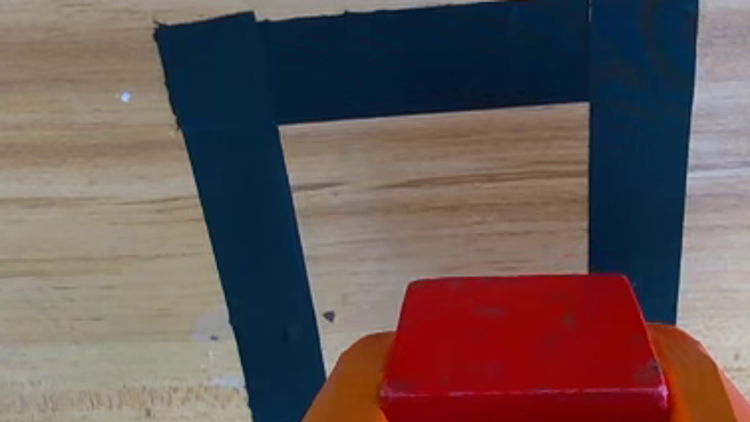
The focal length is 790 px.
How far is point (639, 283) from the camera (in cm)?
17.2
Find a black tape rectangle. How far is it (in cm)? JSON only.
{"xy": [641, 24], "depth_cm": 14.5}
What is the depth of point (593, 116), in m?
0.15
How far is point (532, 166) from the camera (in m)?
0.16
